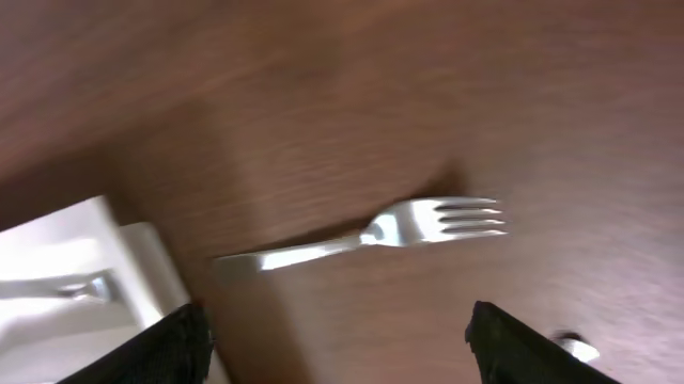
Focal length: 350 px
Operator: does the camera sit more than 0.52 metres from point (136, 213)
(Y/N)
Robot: N
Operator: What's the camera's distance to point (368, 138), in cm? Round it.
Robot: 19
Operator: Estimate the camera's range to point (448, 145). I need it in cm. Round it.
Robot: 18
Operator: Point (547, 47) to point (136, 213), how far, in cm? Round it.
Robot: 27
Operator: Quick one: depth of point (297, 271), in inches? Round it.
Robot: 9
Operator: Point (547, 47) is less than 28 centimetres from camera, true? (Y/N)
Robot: Y
